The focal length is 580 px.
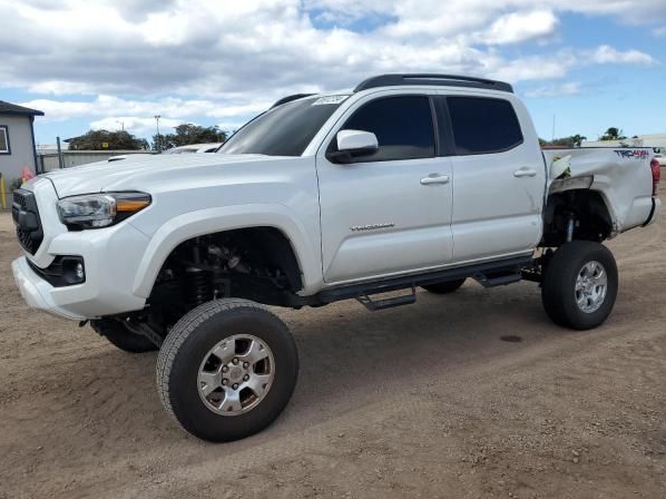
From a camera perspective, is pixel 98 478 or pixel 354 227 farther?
pixel 354 227

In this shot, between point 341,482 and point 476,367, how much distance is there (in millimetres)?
2010

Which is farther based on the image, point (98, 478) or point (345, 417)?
point (345, 417)

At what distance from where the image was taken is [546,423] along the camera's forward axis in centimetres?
361

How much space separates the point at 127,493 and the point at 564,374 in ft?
10.4

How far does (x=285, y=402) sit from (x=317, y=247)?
1005 millimetres

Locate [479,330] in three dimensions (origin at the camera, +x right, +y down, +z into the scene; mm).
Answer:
(1430, 788, 5699)

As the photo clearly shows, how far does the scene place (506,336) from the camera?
547cm

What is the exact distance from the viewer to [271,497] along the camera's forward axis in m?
2.91

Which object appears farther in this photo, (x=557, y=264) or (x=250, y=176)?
(x=557, y=264)

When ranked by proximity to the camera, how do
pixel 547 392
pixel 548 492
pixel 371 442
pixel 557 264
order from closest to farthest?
pixel 548 492 → pixel 371 442 → pixel 547 392 → pixel 557 264

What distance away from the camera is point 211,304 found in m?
3.52

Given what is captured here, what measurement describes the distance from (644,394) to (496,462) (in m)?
1.53

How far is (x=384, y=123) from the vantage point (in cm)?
430

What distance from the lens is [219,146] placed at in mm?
5209

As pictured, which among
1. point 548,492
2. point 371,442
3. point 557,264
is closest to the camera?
point 548,492

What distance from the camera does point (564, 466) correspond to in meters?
3.13

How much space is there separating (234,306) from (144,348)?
194cm

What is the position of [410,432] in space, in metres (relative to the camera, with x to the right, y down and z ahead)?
(0.47, 1.11, 3.54)

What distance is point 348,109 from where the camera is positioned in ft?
13.6

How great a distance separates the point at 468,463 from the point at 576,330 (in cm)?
285

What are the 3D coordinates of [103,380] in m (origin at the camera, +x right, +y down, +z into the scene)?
(-1.77, 1.01, 4.48)

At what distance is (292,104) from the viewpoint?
4.84 meters
